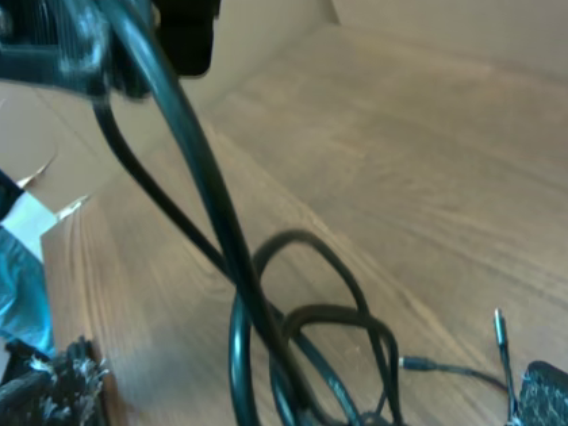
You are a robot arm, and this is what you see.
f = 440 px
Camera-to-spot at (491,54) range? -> 678 mm
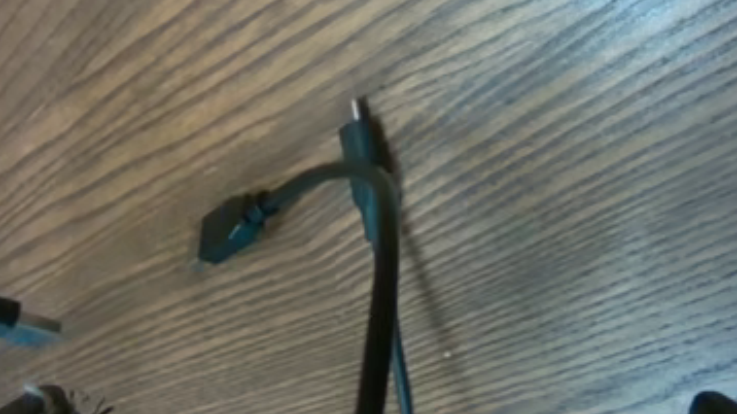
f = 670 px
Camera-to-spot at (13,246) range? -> 296 mm
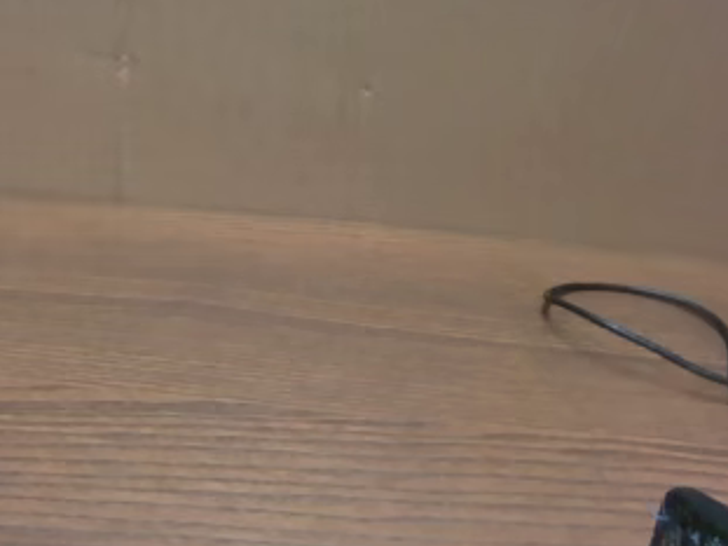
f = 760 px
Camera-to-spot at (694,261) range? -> 638 mm
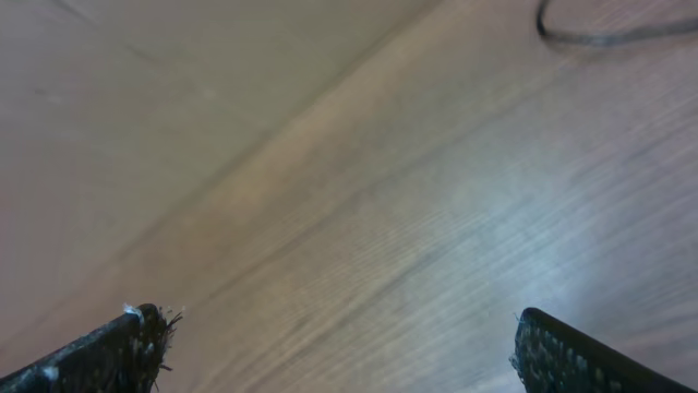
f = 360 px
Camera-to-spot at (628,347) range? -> 253 mm
